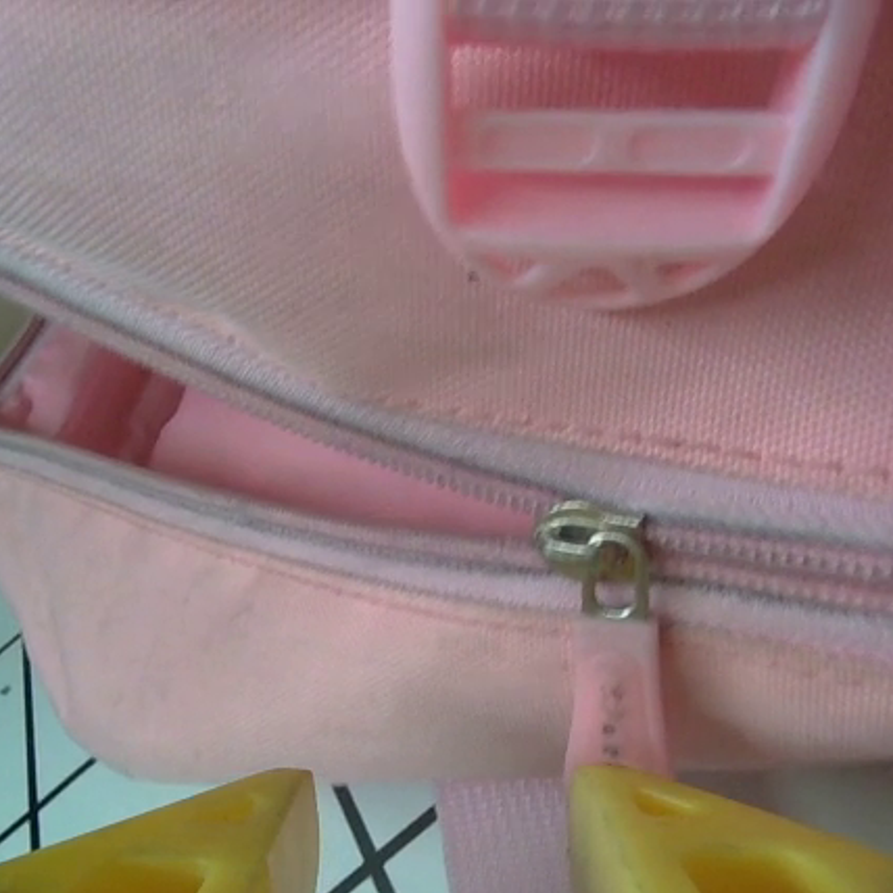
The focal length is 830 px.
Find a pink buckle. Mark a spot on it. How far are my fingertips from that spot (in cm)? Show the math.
Where the fingertips would meet: pixel (445, 811), depth ≈ 9.3 cm
Pink buckle: pixel (626, 145), depth ≈ 6.9 cm
Ahead = object depth - fingertip depth = 6.9 - 9.3 = -2.4 cm
Right of the fingertips ≈ 1.5 cm
Down from the fingertips ≈ -6.5 cm
Total distance = √(ahead² + right² + down²) = √((-2.4)² + 1.5² + (-6.5)²) = 7.1 cm
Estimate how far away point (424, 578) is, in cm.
12.1
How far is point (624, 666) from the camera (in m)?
0.10
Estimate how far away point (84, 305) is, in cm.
10.4
